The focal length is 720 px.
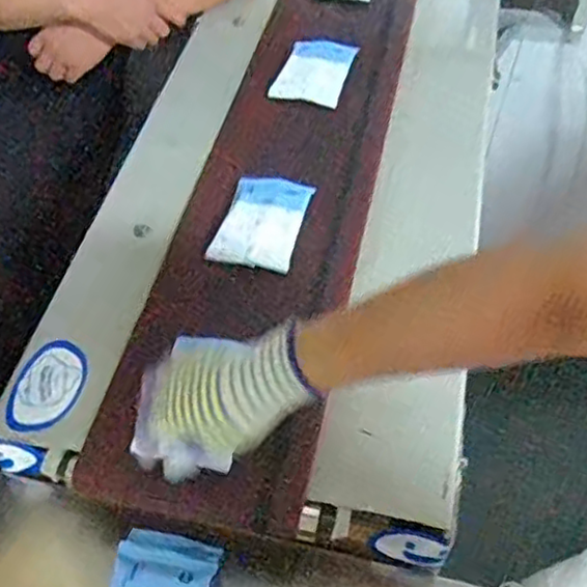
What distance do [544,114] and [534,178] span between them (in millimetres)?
164

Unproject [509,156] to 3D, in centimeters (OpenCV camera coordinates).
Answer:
(44.0, -27.5, 153.7)

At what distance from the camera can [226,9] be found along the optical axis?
3.473ft

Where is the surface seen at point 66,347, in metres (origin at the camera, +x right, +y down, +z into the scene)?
(-0.220, 0.054, 0.690)

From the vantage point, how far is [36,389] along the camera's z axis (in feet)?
2.17

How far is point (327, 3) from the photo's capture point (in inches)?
44.63

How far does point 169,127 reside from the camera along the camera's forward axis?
1009 millimetres

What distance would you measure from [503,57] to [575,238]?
41.57 inches

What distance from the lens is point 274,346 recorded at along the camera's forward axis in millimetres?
498

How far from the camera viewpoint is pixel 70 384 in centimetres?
66.6

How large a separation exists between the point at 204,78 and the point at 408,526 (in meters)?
0.70

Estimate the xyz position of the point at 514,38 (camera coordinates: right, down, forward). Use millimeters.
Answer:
(382, -436, 1326)

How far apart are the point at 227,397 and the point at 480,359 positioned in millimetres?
174

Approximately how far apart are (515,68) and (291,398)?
3.571ft

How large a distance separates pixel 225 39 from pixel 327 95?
0.672 ft

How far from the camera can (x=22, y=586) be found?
959 mm

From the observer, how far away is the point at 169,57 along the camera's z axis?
112.3cm

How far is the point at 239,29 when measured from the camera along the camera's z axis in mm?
1065
